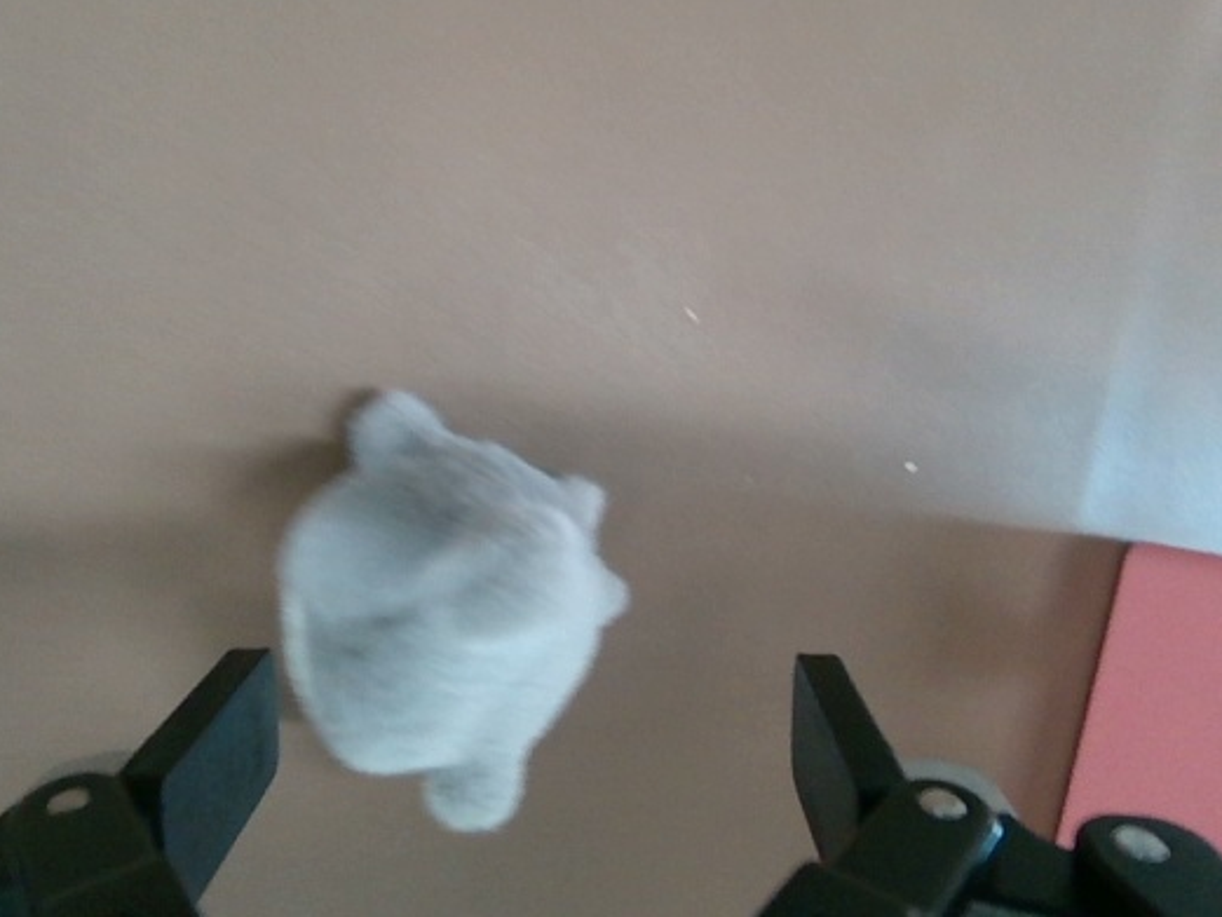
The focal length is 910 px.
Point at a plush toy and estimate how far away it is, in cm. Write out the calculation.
Location: (451, 594)
Edge pixels: (350, 764), (517, 458)
Apparent size = √((517 - 350)² + (764 - 458)²) = 349 px
Actual size ≈ 8.3 cm
Depth = focal length · actual size / apparent size = 910 · 8.3 / 349 = 21.6 cm
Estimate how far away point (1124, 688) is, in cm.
43.7
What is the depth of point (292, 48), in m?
0.242
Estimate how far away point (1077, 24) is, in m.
0.409
